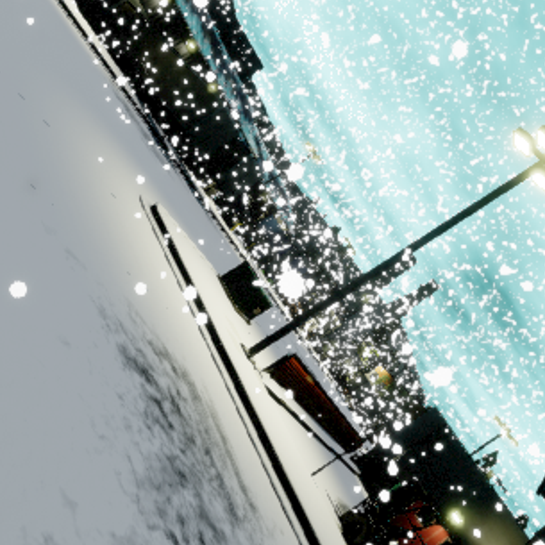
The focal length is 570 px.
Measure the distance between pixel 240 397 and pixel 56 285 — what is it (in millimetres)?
6624

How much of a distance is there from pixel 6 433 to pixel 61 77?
12849 mm

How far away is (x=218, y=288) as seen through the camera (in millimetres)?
18318

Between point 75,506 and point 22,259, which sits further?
point 22,259

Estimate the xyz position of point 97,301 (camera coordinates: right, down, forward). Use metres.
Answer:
(-2.26, 0.31, 7.60)

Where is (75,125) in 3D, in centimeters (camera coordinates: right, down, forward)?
(-449, -341, 1288)

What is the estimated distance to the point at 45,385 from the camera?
5.12 meters

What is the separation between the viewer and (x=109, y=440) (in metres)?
5.71

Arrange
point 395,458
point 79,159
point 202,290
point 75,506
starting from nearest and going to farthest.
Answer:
point 75,506 → point 79,159 → point 202,290 → point 395,458

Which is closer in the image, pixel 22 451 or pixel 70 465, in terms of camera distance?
pixel 22 451

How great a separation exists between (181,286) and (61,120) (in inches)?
180

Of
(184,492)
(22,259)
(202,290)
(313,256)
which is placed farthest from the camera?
(313,256)

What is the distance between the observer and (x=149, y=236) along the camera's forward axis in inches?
538

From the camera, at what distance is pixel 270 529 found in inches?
369

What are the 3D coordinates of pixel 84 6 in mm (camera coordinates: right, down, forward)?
(-13604, -19398, 39573)

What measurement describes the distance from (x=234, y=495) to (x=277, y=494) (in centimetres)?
268

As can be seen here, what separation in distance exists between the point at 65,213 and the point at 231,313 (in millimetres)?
9661

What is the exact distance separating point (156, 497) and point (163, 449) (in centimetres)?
93

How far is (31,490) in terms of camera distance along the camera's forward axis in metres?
4.15

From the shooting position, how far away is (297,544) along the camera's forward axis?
1045cm

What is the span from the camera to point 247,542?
7.95m

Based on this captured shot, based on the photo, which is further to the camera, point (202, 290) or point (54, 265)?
point (202, 290)

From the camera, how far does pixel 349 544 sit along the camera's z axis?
14.4 meters
